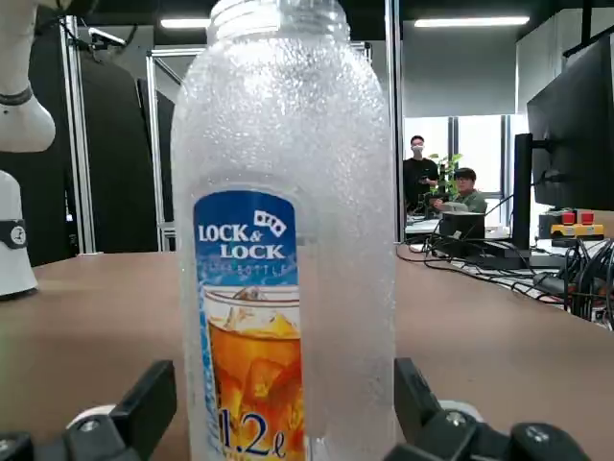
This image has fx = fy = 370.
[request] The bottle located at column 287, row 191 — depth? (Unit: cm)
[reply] 11.6
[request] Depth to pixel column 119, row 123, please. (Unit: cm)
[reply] 218.3
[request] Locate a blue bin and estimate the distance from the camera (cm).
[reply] blue bin not visible
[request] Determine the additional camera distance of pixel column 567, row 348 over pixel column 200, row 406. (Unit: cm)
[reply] 27.3
